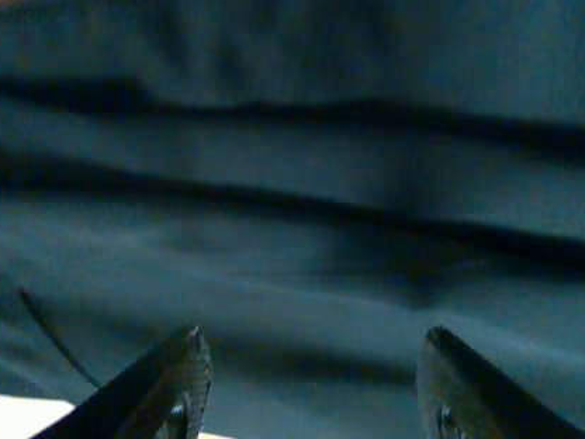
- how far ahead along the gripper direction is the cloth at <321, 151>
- 0.04 meters
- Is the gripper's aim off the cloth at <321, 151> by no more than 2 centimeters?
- no
